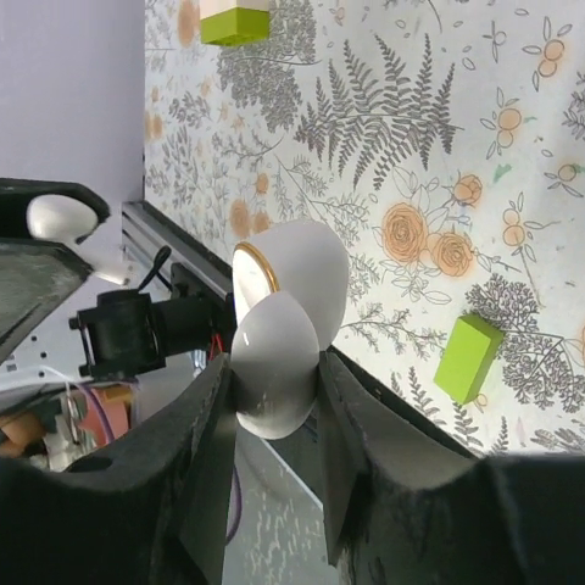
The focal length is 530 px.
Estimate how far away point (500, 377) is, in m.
0.307
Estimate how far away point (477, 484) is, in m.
0.036
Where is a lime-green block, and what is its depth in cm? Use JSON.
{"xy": [477, 338], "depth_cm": 30.1}
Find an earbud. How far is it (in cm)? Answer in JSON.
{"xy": [60, 218], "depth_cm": 13.9}
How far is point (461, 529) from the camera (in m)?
0.039
